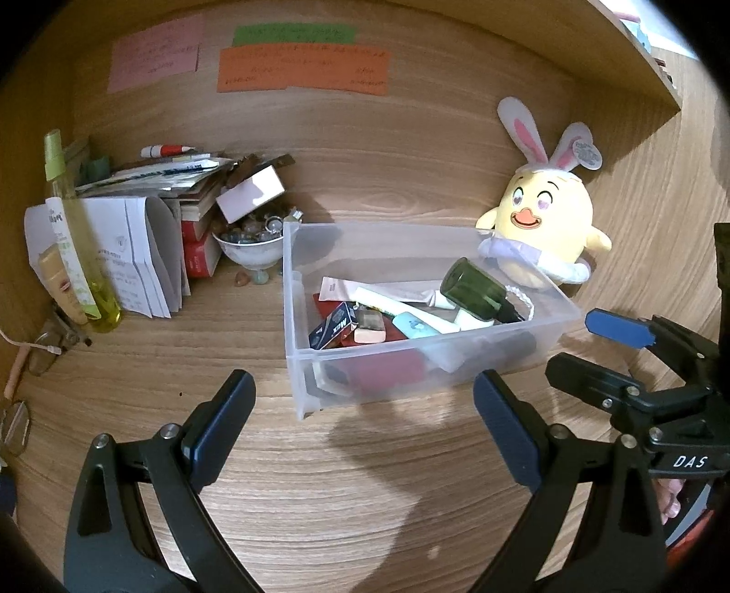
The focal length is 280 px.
Q1. Judging from the image, how far is the tan eraser @ [369, 333] from the small white box @ [251, 199], in cm? Return JSON.
A1. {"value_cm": 19.0}

Q2. Find the distance between the small white box @ [251, 199] and the camera. [cm] Return JSON.
A2. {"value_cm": 27.1}

Q3. Which of the red-and-white marker @ [167, 149] and the wooden desk @ [320, 492] is at the greater distance from the camera? Return JSON.
A3. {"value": "red-and-white marker"}

Q4. 10 centimetres — is the small dark blue box @ [333, 325] closer than that to the camera? Return JSON.
A4. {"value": false}

Q5. From the camera's viewpoint, is the tan eraser @ [369, 333] closer in than the spot at pixel [248, 215]? Return JSON.
A5. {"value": true}

Q6. Along the viewing direction, how far away is the spot at pixel [132, 293], in cm? Return JSON.
A6. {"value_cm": 21.7}

Q7. So how far away from us is the spot at pixel [488, 149] in this picture, in cm? Return JSON.
A7. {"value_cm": 35.2}

